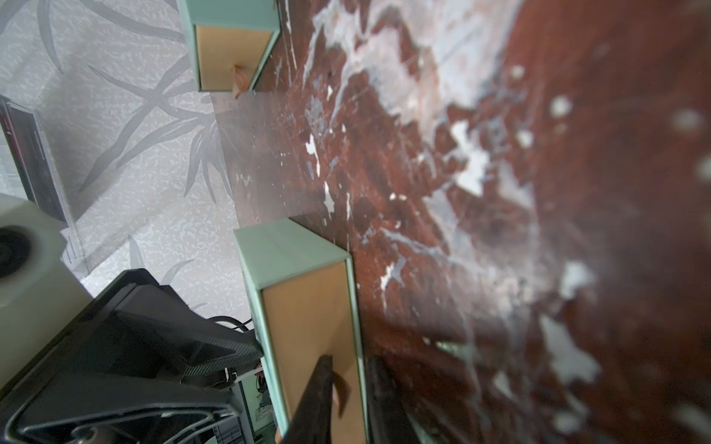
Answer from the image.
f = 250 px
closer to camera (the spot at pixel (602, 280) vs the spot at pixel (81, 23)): spot at pixel (602, 280)
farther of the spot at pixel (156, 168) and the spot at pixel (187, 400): spot at pixel (156, 168)
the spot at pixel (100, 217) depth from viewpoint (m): 0.586
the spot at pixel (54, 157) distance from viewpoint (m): 0.539
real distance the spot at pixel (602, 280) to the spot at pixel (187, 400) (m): 0.149
